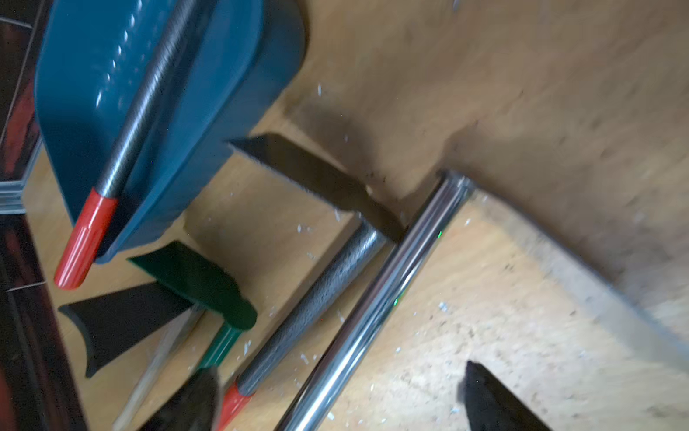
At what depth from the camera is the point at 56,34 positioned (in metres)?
0.32

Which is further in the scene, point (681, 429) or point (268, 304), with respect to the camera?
point (268, 304)

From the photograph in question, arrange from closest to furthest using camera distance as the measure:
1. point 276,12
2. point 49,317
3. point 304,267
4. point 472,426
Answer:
point 472,426
point 276,12
point 304,267
point 49,317

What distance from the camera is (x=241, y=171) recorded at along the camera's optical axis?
0.953ft

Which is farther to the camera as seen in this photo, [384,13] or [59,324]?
[59,324]

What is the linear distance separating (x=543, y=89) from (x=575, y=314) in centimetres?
12.2

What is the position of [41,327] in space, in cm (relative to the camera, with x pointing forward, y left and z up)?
(63.6, 68.6, -23.7)

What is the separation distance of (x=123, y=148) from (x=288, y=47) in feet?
0.63

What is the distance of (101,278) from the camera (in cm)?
47.3

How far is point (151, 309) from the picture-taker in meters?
0.27

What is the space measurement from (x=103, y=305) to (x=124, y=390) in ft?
1.10

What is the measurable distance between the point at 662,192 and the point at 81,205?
0.51 m

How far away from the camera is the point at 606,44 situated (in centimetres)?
15.6

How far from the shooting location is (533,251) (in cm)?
18.1

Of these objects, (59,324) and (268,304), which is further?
(59,324)

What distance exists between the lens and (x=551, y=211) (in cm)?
17.5

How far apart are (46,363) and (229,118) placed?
2.582ft

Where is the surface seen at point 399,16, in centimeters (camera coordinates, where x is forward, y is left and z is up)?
(20.3, -3.7, 12.7)

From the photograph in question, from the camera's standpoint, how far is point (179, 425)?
0.245ft

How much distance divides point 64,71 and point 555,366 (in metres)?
0.56

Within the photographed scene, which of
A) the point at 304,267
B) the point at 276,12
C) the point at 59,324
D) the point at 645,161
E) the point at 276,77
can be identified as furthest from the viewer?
the point at 59,324

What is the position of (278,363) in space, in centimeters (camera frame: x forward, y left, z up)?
(27.1, 6.1, -12.8)

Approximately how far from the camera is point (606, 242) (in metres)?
0.17
